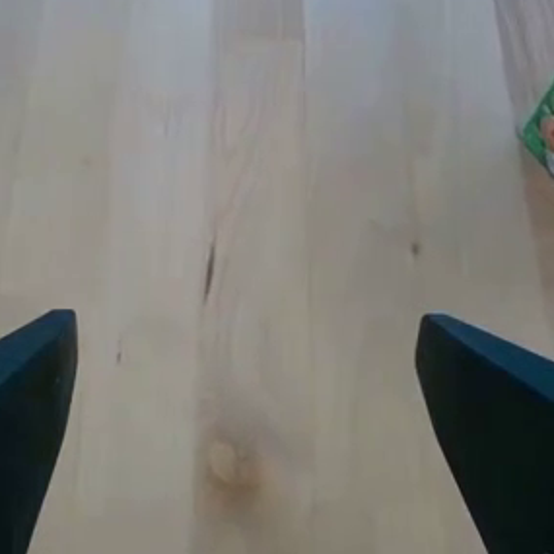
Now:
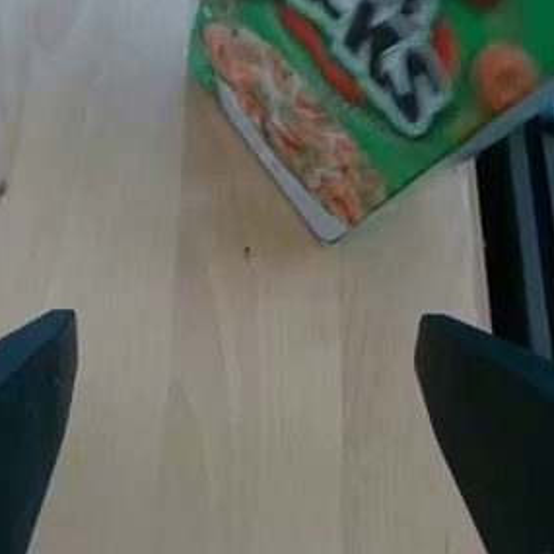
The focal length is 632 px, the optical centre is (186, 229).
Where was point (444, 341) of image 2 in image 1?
on the gripper
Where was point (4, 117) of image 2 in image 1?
[402, 202]
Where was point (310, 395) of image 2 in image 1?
out of view
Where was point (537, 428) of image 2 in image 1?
on the gripper
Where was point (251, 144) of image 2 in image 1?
out of view
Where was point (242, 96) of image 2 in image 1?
out of view
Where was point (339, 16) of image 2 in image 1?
out of view
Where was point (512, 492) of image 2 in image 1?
on the gripper
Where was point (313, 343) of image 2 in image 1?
out of view
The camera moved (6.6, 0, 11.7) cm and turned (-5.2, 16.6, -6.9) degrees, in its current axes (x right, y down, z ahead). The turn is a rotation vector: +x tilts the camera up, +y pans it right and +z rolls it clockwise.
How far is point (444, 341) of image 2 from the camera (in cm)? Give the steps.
In image 1: it moves with the camera, so can't triangulate
Depth by eye ~ 9.6 cm
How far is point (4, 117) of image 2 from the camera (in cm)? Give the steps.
In image 1: (402, 202)
Lens distortion: small
With the camera's turn undone = (402, 202) rotated by (5.2, -16.6, 6.9) degrees = (217, 161)
Disparity in x = 217 - 4 = 213 px
Pixels from centre = 217 - 186 = 31 px
Depth = (focal length * move right - pixels from centre * move ahead) / disparity = (632 * 6.6 - 31 * 11.7) / 213 = (4171.2 - 362.7) / 213 = 3808.5 / 213 = 17.9 cm
